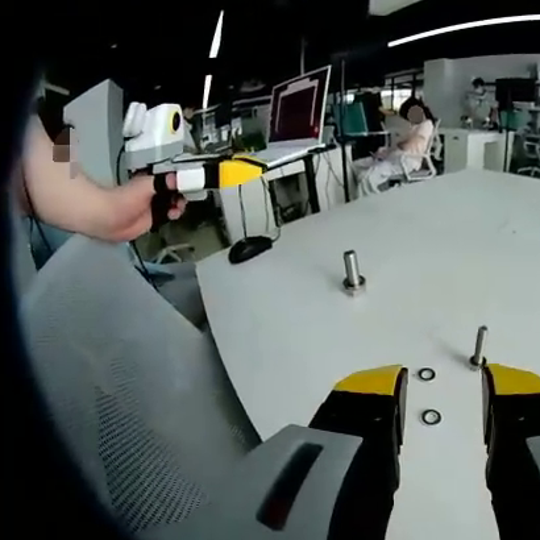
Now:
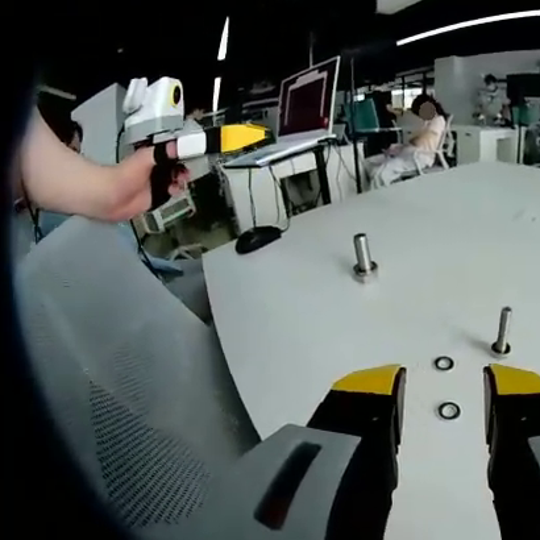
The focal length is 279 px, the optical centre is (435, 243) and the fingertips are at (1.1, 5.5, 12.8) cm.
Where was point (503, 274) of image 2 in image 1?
[488, 285]
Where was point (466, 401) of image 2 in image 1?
[445, 409]
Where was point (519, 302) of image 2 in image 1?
[498, 316]
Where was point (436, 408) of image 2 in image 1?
[420, 415]
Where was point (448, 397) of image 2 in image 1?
[431, 405]
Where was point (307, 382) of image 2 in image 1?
[303, 389]
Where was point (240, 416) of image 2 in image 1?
[239, 420]
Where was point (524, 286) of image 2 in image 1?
[508, 298]
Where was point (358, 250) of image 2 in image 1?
[348, 266]
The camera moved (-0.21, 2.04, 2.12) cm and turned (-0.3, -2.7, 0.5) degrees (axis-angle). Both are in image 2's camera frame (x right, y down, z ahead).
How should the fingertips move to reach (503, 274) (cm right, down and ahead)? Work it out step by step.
Same point in image 1: (488, 285)
Lens distortion: small
Corrected for the turn = (488, 285) rotated by (0.3, 2.7, -0.5) degrees = (502, 283)
Shift in y = 283 − 274 = 9 px, too small to triangulate
Depth by eye ≈ 37.5 cm
Right of the camera ≈ 9.4 cm
Down from the camera ≈ 4.3 cm
Offset = (right, down, depth) − fingertips = (9.4, 4.3, 37.5) − (1.1, 5.5, 12.8) = (8.3, -1.2, 24.7) cm
Between the fingers? no
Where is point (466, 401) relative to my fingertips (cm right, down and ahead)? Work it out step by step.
Same point in image 1: (445, 409)
Lens distortion: too large to triangulate
Depth by eye ≈ 20.3 cm
Right of the camera ≈ 2.6 cm
Down from the camera ≈ 13.1 cm
Offset = (right, down, depth) − fingertips = (2.6, 13.1, 20.3) − (1.1, 5.5, 12.8) = (1.5, 7.6, 7.5) cm
Between the fingers? no
